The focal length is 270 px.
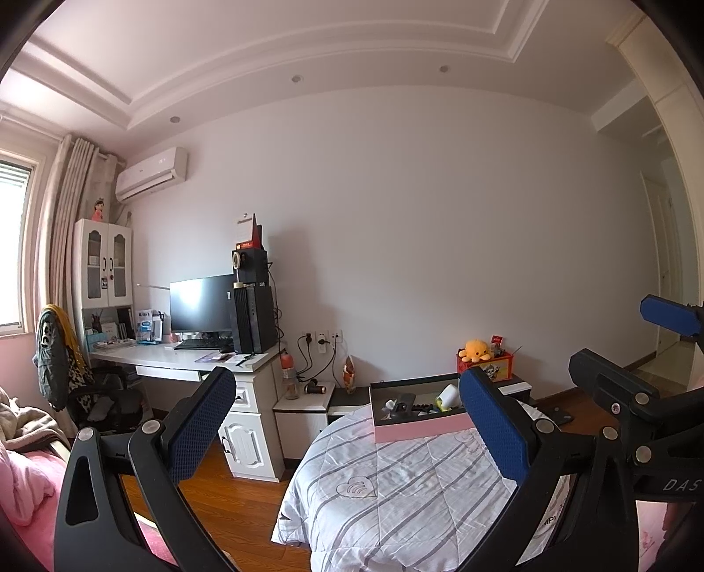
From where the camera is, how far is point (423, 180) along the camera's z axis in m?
1.662

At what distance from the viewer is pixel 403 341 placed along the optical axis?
1653 millimetres

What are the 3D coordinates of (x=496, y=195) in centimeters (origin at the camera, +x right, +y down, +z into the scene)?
(106.3, -66.3, 161.5)

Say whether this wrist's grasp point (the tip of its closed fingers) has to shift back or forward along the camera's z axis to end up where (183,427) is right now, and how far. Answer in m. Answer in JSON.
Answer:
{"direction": "back", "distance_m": 0.058}

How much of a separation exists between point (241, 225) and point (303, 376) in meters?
1.033

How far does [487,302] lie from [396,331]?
0.642m

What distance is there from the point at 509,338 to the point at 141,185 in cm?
315.3

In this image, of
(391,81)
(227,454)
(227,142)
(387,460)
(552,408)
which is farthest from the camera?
(227,142)

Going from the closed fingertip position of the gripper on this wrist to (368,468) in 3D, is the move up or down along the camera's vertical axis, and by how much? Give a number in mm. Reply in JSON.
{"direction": "down", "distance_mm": 307}

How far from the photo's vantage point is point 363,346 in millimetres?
1675

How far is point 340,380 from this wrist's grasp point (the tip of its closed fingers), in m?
1.644

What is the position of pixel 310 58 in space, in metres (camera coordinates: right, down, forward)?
(-0.226, -1.527, 1.297)

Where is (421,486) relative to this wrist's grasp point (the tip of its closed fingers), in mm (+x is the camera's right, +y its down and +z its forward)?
(130, 300, 227)

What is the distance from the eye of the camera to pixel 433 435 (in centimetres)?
52.5

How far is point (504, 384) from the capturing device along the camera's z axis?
133.2 cm

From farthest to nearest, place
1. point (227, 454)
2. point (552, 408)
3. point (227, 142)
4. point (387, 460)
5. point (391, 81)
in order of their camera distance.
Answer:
point (227, 142) → point (391, 81) → point (552, 408) → point (227, 454) → point (387, 460)

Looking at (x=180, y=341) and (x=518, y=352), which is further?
(x=180, y=341)

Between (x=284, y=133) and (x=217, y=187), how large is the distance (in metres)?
0.650

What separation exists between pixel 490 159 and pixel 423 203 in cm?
68.0

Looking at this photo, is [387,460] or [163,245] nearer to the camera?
[387,460]

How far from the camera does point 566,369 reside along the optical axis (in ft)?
5.052

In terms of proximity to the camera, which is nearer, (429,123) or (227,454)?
(227,454)

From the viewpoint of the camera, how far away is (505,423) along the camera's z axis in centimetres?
7.1

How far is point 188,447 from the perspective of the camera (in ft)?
0.238

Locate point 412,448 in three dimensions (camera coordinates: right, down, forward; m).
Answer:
(0.141, 0.334, 0.487)

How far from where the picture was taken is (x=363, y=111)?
5.579 ft

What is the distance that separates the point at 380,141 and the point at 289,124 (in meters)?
0.706
